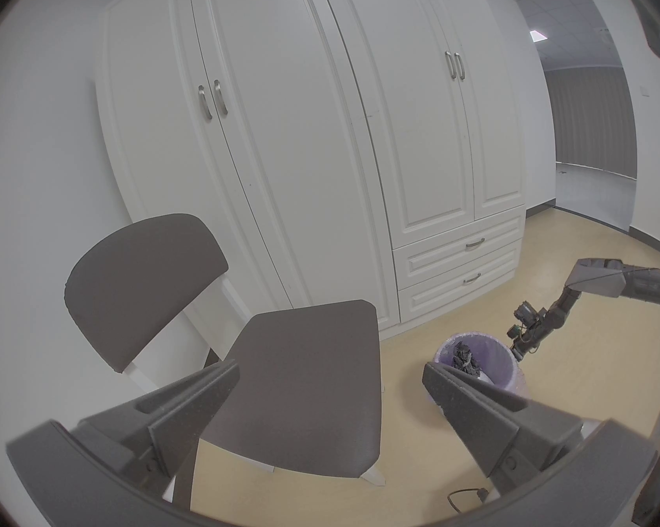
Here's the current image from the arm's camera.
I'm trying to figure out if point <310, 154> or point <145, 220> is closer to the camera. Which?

Point <145, 220>

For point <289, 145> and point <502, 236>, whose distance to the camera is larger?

Point <502, 236>

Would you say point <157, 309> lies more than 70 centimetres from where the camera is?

No

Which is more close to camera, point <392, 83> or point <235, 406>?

Point <235, 406>

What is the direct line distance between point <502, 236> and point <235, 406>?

119.1 centimetres

